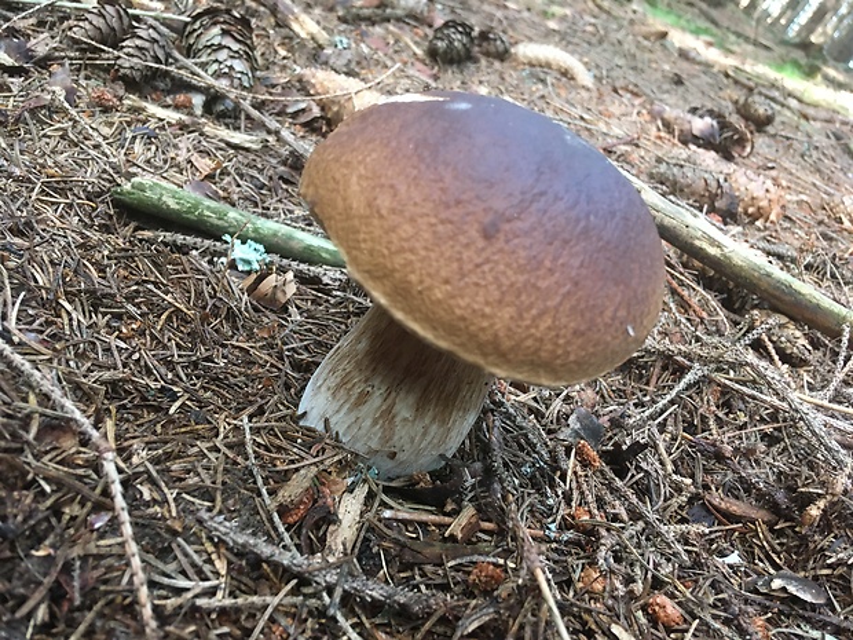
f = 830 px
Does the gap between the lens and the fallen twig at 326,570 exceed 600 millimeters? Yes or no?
No.
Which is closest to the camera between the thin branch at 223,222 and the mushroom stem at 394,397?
mushroom stem
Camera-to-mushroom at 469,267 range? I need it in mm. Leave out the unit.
246
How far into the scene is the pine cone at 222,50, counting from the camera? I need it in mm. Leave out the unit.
500
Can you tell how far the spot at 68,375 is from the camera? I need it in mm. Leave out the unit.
289
